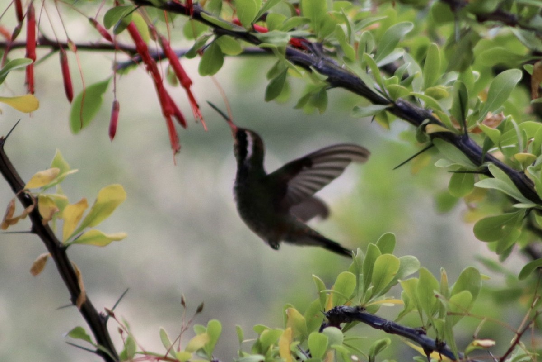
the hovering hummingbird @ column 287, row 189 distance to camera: 35.4 cm
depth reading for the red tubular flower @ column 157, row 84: 27.4 cm
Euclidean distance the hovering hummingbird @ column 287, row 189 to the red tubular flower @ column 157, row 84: 9.9 cm
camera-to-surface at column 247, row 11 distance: 25.3 cm
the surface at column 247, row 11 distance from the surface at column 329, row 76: 3.3 cm
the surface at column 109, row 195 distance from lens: 26.0 cm
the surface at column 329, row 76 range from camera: 25.8 cm
